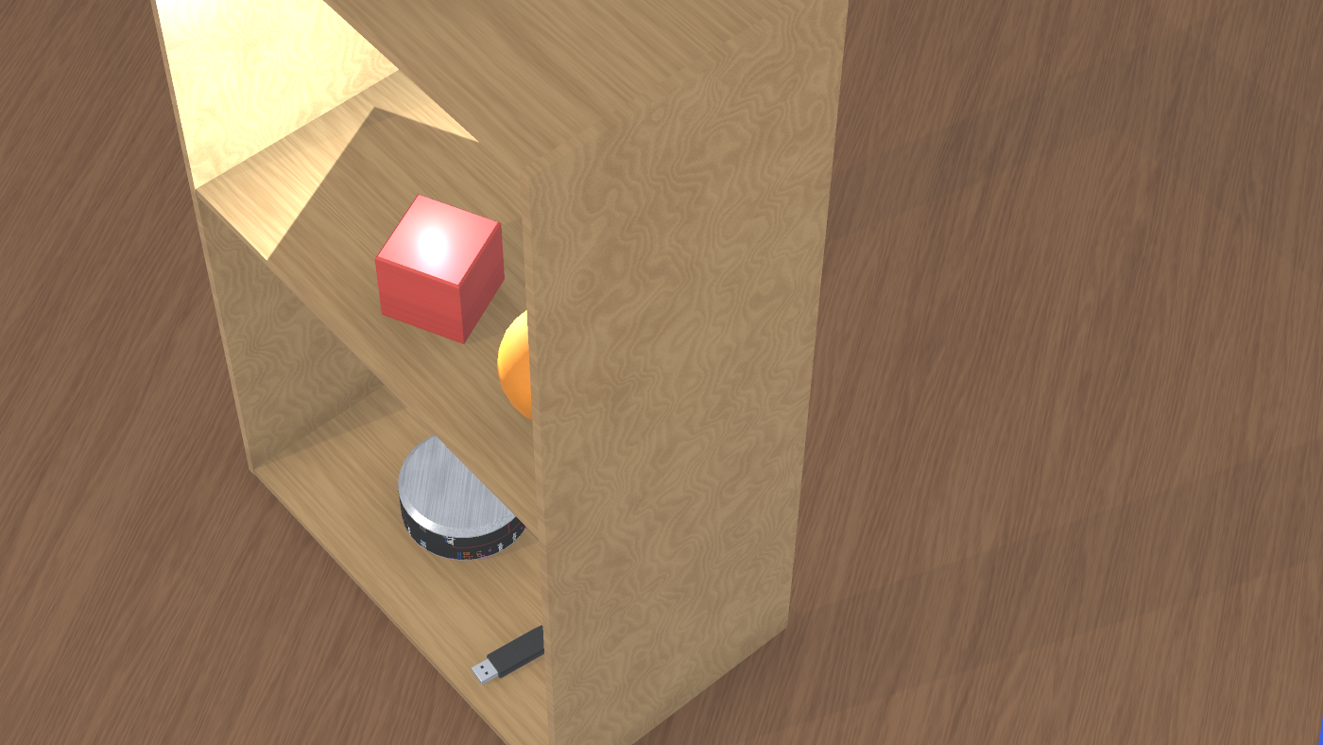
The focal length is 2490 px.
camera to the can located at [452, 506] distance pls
roughly 1.58 meters

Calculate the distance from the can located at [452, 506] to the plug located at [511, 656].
roughly 0.10 meters

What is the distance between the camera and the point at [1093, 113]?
roughly 1.84 meters

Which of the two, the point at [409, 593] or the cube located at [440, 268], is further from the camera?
the point at [409, 593]

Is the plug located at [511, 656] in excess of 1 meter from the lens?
yes

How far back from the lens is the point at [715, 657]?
roughly 1.52 meters

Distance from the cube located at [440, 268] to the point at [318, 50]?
roughly 0.18 meters

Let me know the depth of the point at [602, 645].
roughly 1.40 meters

